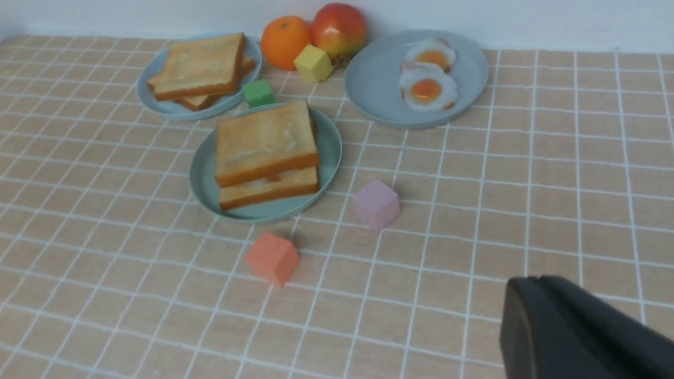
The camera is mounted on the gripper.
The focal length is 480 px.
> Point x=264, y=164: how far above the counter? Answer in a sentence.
Its height is 5.1 centimetres.
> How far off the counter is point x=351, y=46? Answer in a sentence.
Its height is 4.4 centimetres.
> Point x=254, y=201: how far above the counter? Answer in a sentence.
It's 1.8 centimetres up.
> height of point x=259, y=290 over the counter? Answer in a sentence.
It's 0.0 centimetres up.
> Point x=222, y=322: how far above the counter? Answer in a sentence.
Its height is 0.0 centimetres.
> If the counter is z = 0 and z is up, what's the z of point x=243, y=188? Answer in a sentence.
Its height is 2.9 centimetres.
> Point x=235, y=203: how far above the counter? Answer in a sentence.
It's 2.0 centimetres up.
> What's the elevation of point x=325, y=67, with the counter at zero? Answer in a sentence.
It's 2.5 centimetres up.
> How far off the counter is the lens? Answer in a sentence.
The camera is at 42.2 centimetres.
